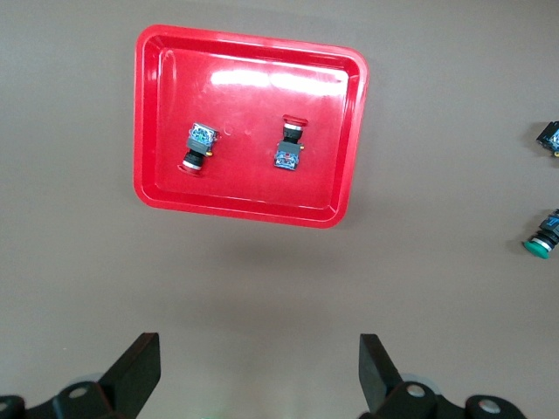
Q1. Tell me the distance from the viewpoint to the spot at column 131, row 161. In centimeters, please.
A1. It's roughly 54.3 centimeters from the lens.

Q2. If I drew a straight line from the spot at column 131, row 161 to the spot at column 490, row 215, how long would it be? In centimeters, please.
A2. They're about 58.9 centimeters apart.

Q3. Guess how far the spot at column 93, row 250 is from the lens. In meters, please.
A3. That's 0.582 meters.

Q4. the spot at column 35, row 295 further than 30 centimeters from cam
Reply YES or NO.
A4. YES.

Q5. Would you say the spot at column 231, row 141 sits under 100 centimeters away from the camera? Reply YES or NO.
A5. YES.

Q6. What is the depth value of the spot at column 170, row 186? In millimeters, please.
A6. It's roughly 552 millimeters from the lens.

